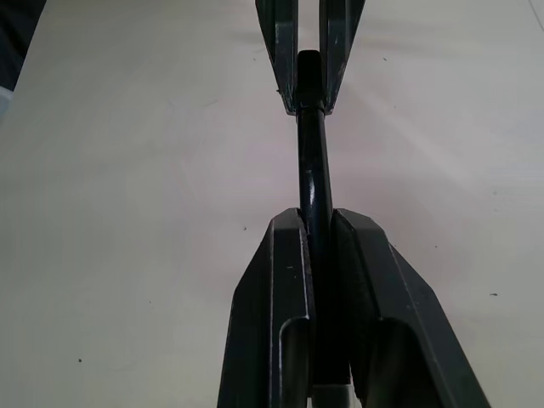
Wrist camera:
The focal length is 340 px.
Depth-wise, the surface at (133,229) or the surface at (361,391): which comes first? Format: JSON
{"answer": "surface at (361,391)"}

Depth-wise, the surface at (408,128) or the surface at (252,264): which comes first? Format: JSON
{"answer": "surface at (252,264)"}

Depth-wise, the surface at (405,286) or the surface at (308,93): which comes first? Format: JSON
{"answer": "surface at (405,286)"}

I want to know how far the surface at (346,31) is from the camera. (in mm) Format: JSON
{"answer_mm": 104}

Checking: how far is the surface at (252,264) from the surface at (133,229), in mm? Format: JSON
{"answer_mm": 119}

